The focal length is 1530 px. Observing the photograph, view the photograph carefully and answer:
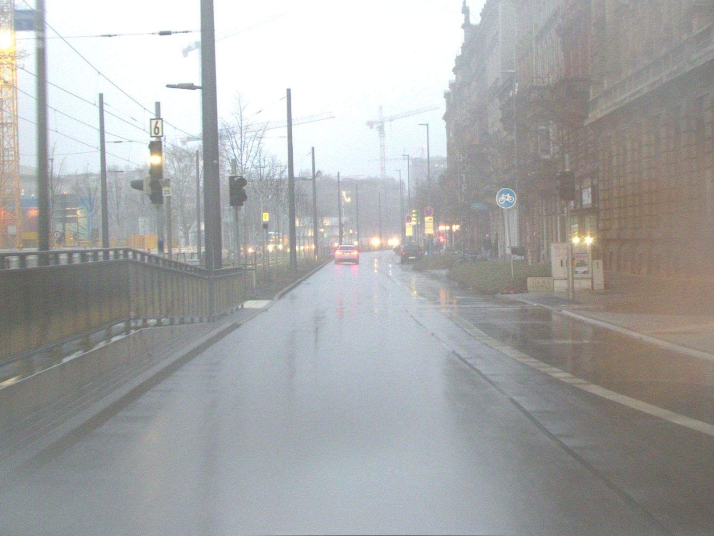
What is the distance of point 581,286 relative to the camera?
4523cm

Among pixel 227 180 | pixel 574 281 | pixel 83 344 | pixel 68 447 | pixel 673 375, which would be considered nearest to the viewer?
pixel 68 447

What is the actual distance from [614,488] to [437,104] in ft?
121

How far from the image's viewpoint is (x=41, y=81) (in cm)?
1440

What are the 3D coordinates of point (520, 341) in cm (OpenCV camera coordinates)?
(491, 219, 4598)

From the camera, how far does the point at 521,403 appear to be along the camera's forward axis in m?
46.0

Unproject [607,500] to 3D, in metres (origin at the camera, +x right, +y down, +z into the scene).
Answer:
(1.50, 1.38, 9.13)

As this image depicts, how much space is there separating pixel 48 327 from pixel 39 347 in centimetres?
42

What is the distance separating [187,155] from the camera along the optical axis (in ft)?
108

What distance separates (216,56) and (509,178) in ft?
50.3

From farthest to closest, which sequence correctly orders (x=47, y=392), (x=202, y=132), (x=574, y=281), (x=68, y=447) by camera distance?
(x=574, y=281)
(x=202, y=132)
(x=47, y=392)
(x=68, y=447)

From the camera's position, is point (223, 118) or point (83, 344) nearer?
point (83, 344)

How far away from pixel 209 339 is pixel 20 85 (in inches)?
295

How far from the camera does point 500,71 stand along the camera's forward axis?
150ft

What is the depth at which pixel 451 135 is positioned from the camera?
46076mm

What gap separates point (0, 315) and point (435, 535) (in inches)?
188

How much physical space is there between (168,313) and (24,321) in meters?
8.29

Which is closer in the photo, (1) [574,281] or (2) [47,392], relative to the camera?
(2) [47,392]

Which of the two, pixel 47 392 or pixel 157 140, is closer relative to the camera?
pixel 47 392

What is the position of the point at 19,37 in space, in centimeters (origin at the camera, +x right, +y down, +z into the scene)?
(-316, -214, 1432)

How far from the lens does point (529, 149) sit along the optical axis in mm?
45694

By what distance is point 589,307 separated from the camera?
4536 centimetres

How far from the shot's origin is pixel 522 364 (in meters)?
46.1
